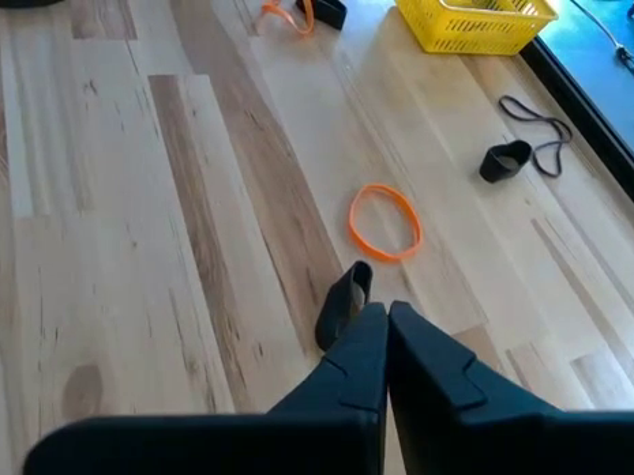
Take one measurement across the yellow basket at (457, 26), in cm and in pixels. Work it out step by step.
Actual size ~ 14.1 cm
Edges: (411, 27), (543, 27)
Size in the image = 543 - 411 = 132 px
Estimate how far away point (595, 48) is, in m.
2.61
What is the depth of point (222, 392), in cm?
22.9
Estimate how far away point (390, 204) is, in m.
0.33
